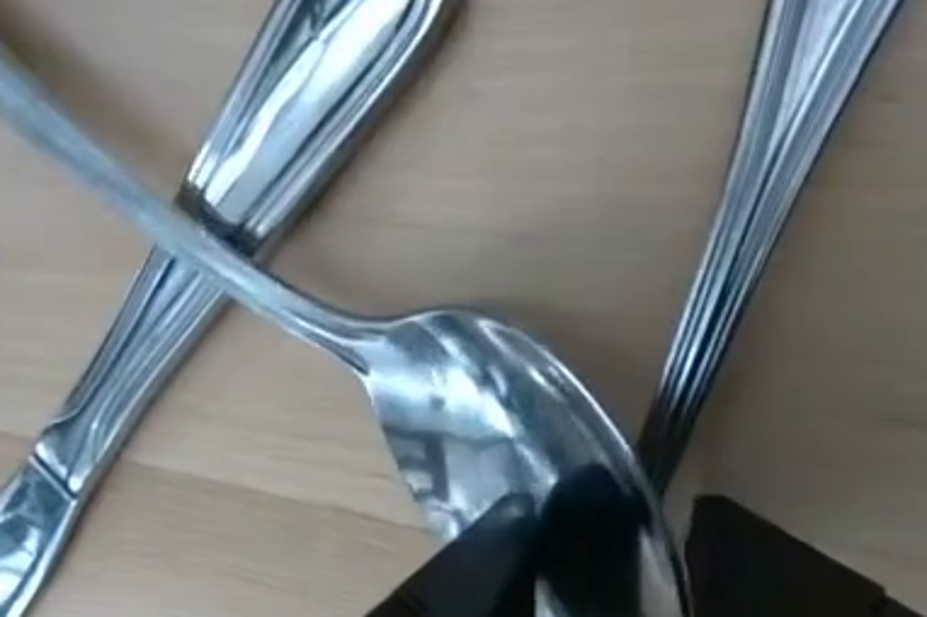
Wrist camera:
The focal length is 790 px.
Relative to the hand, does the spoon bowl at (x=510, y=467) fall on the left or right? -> left
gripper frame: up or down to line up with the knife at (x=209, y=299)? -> up
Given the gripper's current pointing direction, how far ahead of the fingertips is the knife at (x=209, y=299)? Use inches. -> 0.8
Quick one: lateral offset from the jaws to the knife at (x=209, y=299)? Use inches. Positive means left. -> 2.4
